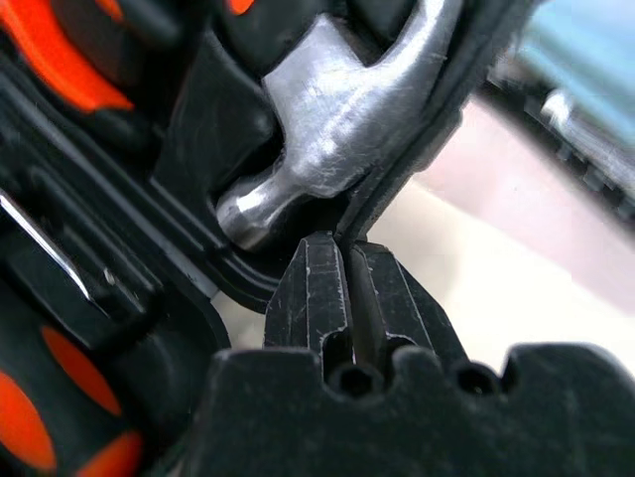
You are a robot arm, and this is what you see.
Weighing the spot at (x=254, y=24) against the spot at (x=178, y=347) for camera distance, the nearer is the spot at (x=254, y=24).
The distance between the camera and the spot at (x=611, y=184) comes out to 11 inches.
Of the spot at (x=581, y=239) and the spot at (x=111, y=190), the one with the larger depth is the spot at (x=581, y=239).
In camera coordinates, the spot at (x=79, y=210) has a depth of 5 inches.
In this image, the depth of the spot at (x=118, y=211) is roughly 5 inches.
